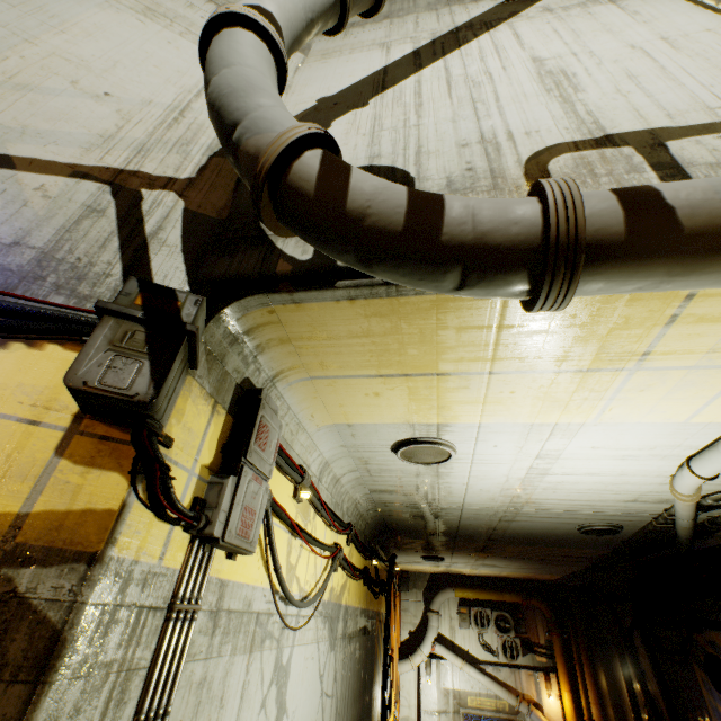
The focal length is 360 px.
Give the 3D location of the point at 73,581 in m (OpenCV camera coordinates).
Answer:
(-1.34, 1.03, 1.68)

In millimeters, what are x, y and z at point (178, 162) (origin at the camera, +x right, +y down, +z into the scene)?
(-1693, -1840, 3355)

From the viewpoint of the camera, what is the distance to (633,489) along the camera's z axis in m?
5.57

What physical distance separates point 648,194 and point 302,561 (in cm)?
468

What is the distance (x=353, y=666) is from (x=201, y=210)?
8053 mm

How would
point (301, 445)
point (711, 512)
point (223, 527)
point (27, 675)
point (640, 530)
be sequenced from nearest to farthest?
point (27, 675) → point (223, 527) → point (301, 445) → point (711, 512) → point (640, 530)

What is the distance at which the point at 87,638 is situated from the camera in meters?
1.67

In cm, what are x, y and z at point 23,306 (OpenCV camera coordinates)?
(-196, -31, 209)

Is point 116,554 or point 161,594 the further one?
point 161,594

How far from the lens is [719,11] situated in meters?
4.04

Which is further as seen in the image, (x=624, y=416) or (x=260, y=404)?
(x=624, y=416)

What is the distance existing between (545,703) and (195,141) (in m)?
19.9

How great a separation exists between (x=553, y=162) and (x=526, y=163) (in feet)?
0.65

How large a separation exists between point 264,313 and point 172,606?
2027 millimetres

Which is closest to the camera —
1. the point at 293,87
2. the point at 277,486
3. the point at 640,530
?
the point at 277,486

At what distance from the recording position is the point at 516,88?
379cm

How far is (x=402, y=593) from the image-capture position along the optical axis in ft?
54.3

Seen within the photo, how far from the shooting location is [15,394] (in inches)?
76.5

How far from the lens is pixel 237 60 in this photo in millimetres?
2320

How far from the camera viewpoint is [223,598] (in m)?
2.75

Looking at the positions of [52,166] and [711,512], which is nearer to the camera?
[52,166]

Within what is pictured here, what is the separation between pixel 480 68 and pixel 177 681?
20.8ft

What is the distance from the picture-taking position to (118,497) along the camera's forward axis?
1.91 metres
